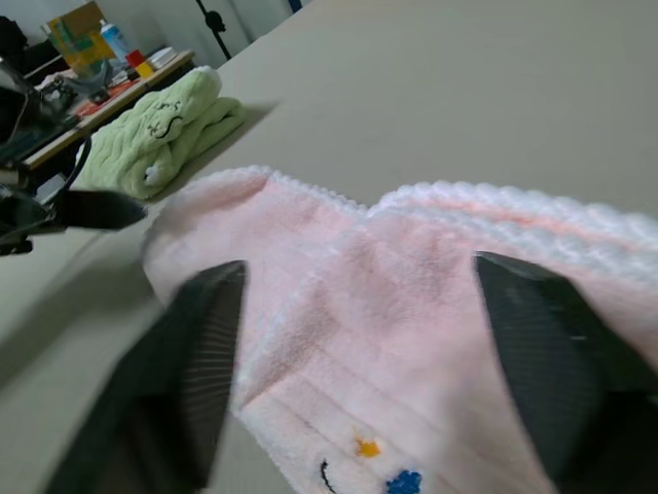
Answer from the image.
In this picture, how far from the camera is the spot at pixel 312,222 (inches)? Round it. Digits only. 10
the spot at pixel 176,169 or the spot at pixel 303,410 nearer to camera spot at pixel 303,410
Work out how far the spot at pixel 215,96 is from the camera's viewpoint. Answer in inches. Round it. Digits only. 17
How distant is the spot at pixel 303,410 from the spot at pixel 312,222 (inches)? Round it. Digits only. 5
